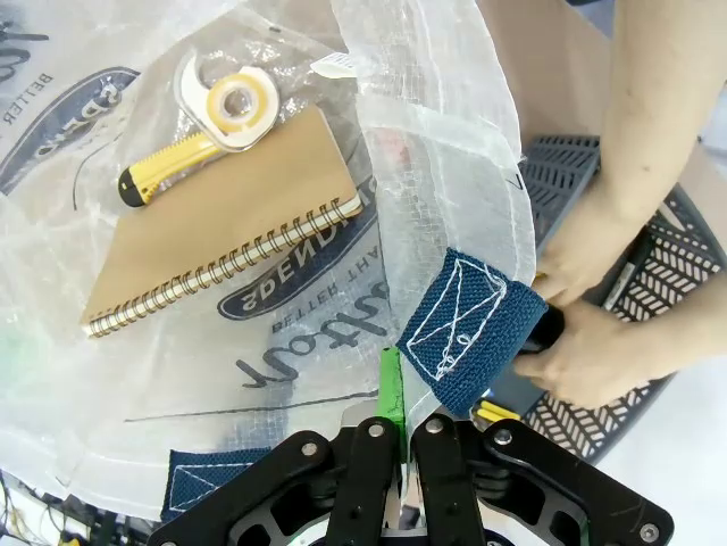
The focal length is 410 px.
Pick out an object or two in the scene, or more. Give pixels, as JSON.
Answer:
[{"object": "yellow utility knife", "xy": [159, 172]}, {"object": "tan spiral notebook", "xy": [216, 222]}, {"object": "tape roll", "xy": [234, 102]}]

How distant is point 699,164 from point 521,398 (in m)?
0.34

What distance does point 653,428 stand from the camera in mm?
450

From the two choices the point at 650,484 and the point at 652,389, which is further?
the point at 650,484

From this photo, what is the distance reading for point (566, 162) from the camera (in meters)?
0.27

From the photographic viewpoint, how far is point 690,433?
1.500 ft

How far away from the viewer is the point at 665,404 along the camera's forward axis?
1.436 ft

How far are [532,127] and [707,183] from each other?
0.24 meters

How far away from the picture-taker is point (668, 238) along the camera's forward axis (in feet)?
1.17

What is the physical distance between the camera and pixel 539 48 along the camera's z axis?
0.31 metres

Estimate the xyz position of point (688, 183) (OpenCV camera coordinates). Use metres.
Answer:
(0.367, -0.112, 0.343)

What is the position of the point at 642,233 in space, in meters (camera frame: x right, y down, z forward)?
(0.308, -0.056, 0.372)

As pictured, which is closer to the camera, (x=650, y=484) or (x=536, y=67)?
(x=536, y=67)

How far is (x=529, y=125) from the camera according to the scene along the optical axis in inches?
13.09

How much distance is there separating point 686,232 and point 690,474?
0.49 meters

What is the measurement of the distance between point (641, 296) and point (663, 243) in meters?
0.06

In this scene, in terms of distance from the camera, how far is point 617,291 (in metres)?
0.39
